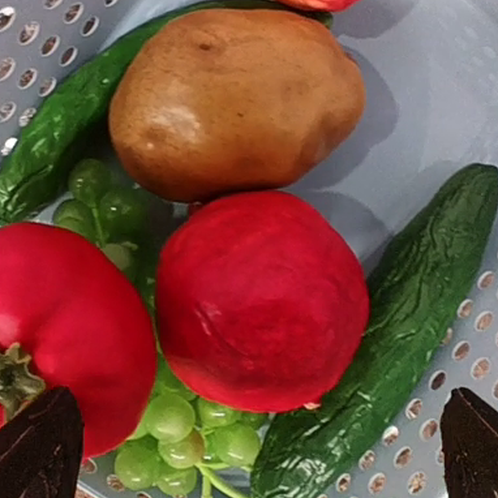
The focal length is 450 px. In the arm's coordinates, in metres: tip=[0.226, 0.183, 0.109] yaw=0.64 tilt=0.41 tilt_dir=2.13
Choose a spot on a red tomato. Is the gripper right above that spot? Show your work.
Red tomato: at (33, 286)
Where the gripper would land: (259, 376)
Gap right in the image ≈ -0.054 m
Gap up in the image ≈ 0.030 m
Image right, in the arm's axes = (cos(yaw), sin(yaw)) = (cos(0.64), sin(0.64)) = (0.802, 0.597)
Image up, in the arm's axes = (-sin(yaw), cos(yaw)) = (-0.597, 0.802)
Move = gap right × image right + gap up × image up = -0.054 × (0.802, 0.597) + 0.030 × (-0.597, 0.802) = (-0.061, -0.008) m
New position = tip + move = (0.226, 0.183) + (-0.061, -0.008) = (0.165, 0.175) m
Length of the move = √((-0.061)² + (-0.008)²) = 0.062 m
Lined up (within 0.02 m)? 0.062 ≥ 0.02, so no
